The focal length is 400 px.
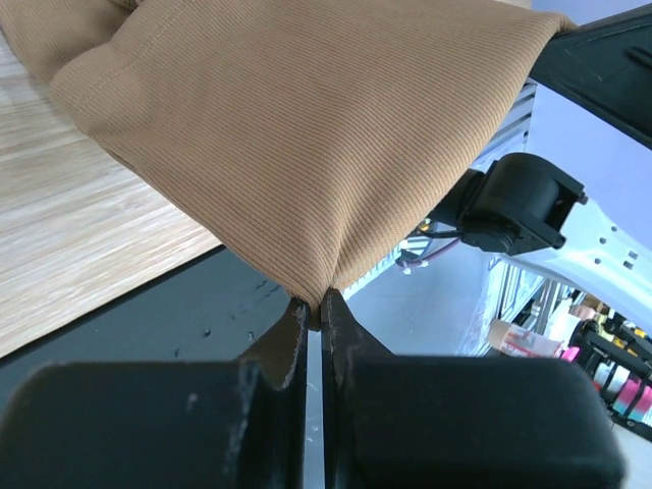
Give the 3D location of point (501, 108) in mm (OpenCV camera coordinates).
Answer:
(67, -53, 153)

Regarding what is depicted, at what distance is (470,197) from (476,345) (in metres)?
0.567

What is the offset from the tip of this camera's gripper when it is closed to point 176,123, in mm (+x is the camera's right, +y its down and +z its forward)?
(-56, -66, 7)

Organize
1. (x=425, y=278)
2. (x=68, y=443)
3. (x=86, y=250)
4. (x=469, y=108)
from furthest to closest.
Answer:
(x=425, y=278), (x=86, y=250), (x=469, y=108), (x=68, y=443)

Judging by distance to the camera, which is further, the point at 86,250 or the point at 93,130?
the point at 86,250

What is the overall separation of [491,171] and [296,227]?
29.7cm

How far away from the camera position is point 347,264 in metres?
0.136

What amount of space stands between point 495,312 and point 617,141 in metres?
0.428

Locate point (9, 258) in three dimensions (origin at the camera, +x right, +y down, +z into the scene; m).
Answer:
(-0.158, 0.006, 0.197)

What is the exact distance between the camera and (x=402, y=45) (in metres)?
0.158

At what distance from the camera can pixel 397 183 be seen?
0.466 ft

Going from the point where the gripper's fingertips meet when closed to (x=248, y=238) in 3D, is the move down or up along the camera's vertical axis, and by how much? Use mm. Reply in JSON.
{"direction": "up", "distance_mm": 21}

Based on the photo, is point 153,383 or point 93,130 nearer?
point 153,383

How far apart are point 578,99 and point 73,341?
11.33 inches

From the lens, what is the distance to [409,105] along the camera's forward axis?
0.488 ft

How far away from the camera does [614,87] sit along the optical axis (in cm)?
16.0

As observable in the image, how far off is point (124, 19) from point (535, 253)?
34.8 centimetres

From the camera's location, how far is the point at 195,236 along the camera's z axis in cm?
27.1

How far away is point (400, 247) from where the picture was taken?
18.32 inches

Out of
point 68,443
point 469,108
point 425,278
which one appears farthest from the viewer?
point 425,278

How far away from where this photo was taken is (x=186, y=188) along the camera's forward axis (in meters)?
0.145

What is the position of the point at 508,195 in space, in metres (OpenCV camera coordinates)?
(0.158, -0.045, 0.345)

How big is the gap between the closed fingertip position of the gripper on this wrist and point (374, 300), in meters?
0.327

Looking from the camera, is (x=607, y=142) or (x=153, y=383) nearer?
(x=153, y=383)

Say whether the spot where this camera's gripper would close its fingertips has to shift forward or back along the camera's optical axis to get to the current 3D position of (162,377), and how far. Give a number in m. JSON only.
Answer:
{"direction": "back", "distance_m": 0.116}

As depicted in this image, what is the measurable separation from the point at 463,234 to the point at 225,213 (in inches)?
11.59

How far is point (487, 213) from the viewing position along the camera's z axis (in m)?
0.350
